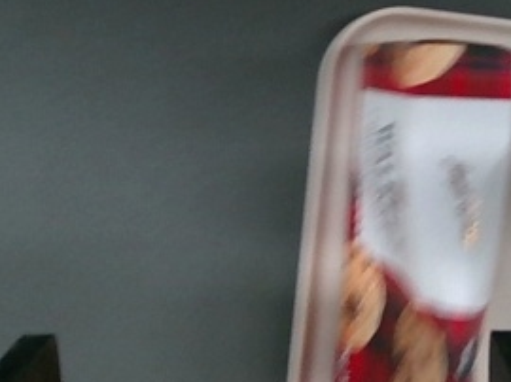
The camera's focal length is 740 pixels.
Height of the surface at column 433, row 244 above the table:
84 mm.
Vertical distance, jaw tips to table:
167 mm.
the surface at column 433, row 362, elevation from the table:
83 mm.
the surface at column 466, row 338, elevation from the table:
89 mm.
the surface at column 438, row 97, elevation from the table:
81 mm.
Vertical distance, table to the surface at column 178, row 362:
0 mm.
